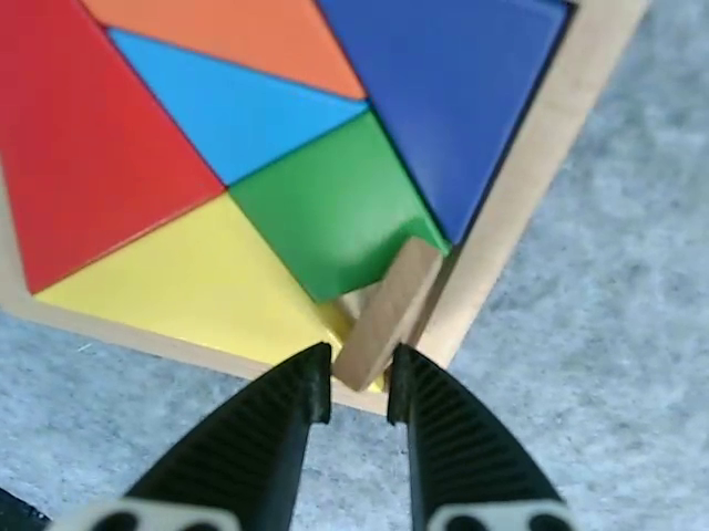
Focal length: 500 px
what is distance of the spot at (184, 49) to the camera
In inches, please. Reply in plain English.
The range from the camera to the spot at (184, 49) is 3.6 in.
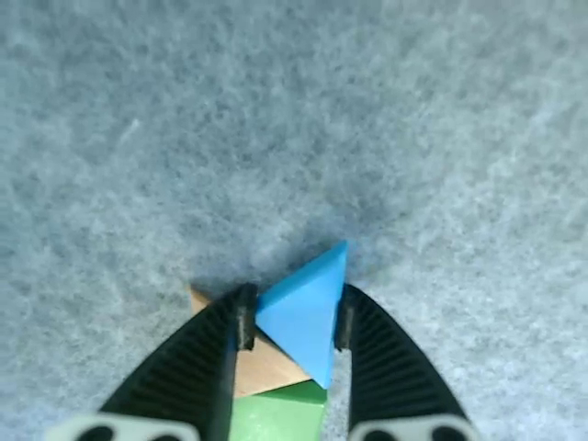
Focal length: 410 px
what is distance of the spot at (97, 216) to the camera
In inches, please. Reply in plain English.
The range from the camera to the spot at (97, 216) is 4.5 in.
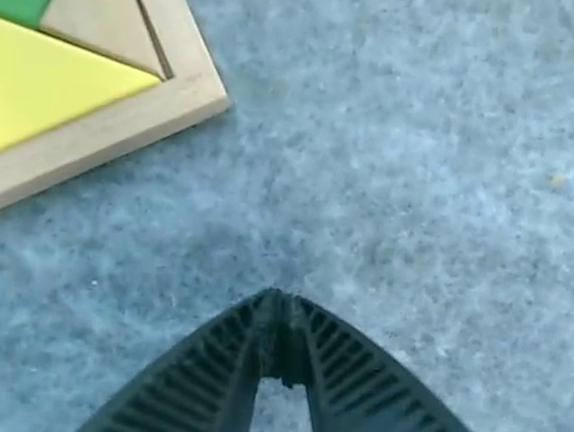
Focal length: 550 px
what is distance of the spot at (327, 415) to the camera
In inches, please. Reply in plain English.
The range from the camera to the spot at (327, 415) is 3.5 in.
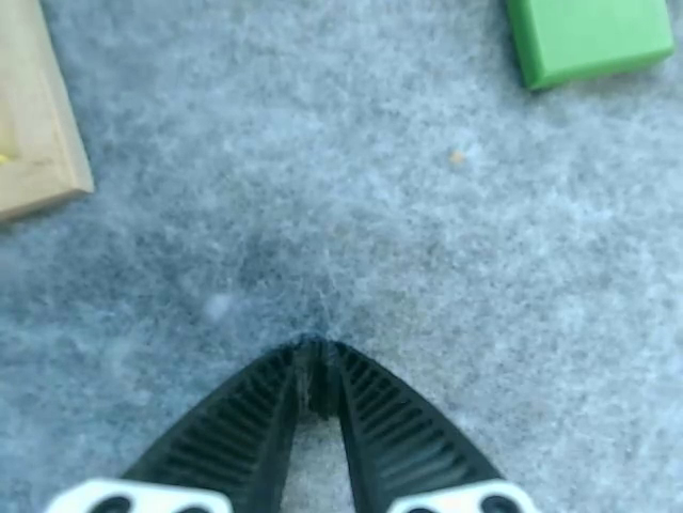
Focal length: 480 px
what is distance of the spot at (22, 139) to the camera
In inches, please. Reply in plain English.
The range from the camera to the spot at (22, 139) is 4.3 in.
